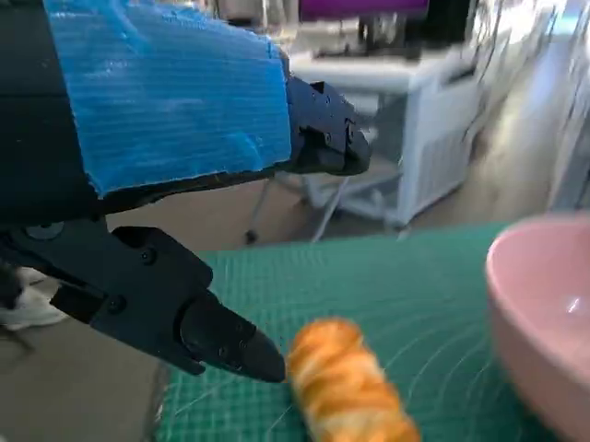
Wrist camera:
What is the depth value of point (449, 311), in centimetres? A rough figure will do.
34
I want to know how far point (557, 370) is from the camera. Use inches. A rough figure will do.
7
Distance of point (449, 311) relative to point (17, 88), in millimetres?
354
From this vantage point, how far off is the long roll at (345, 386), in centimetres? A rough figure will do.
22
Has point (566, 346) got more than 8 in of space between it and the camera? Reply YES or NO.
YES
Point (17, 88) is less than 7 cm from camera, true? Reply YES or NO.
YES
